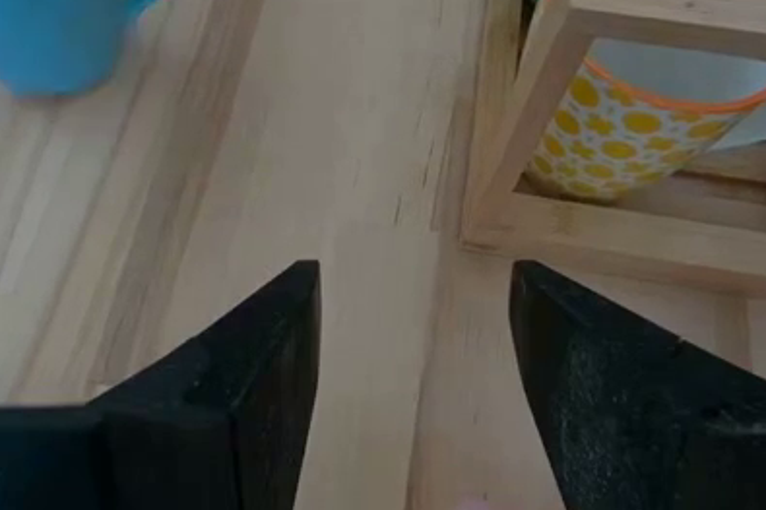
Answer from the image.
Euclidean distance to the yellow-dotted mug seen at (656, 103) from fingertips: 123 mm.
